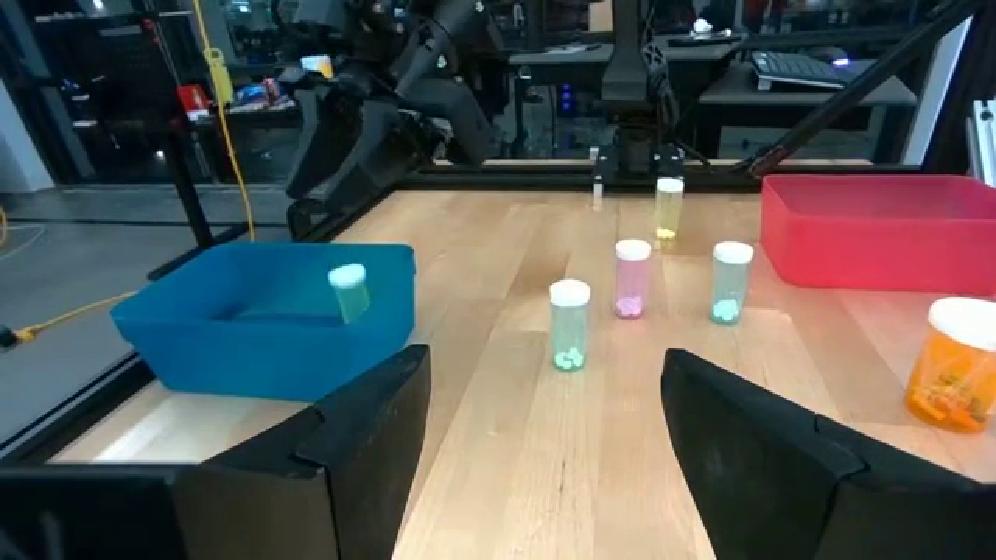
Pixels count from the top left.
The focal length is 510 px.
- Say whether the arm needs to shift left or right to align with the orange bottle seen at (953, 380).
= right
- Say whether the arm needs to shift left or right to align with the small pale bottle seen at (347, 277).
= left
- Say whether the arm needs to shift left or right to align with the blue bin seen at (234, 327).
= left
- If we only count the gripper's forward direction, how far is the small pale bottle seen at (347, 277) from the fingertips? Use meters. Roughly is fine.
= 0.26
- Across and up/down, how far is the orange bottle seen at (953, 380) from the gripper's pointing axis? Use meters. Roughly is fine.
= 0.24 right / 0.09 down
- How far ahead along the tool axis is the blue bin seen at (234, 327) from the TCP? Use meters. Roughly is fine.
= 0.19
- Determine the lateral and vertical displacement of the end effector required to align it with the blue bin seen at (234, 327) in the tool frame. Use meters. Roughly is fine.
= 0.18 left / 0.08 down
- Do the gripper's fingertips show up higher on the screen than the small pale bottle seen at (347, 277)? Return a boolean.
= False
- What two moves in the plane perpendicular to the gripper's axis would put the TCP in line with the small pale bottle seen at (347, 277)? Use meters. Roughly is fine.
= 0.13 left / 0.07 down
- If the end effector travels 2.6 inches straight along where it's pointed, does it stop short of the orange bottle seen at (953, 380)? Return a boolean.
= True
